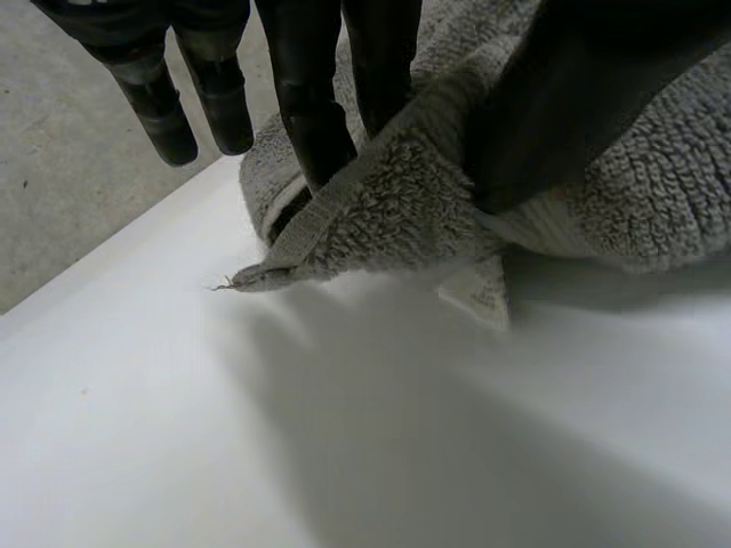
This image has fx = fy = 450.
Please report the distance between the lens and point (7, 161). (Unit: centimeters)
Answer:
Roughly 49.1 cm.
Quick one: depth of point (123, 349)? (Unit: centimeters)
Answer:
Roughly 34.0 cm.
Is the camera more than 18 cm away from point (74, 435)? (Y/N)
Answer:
Y.
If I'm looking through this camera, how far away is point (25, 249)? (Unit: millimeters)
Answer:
Roughly 518 mm.
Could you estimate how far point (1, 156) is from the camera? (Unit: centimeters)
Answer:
Roughly 48.8 cm.
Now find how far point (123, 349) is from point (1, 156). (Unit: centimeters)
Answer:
Roughly 32.2 cm.
